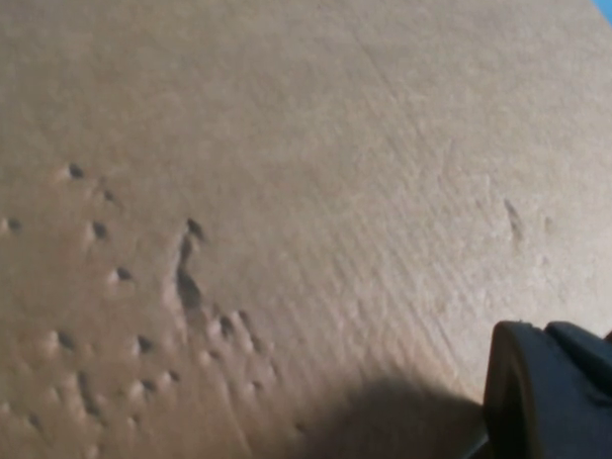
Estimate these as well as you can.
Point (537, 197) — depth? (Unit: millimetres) 167 millimetres
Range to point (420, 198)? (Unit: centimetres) 14.2 centimetres
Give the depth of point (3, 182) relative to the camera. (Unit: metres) 0.095 metres
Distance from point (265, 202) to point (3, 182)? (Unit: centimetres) 4.5 centimetres
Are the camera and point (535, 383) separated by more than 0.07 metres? yes
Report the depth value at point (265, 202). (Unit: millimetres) 118 millimetres
